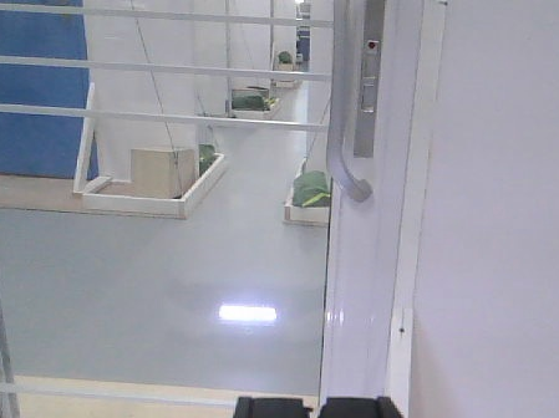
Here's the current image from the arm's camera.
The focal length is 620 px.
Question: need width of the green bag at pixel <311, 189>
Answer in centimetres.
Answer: The green bag at pixel <311, 189>: about 5.4 centimetres.

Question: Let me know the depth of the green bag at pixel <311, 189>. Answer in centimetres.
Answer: 95.7 centimetres from the camera.

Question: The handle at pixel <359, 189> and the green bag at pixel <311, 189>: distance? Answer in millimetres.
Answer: Best guess: 92 millimetres.

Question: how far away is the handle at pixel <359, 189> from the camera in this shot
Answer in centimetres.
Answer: Approximately 89.7 centimetres.

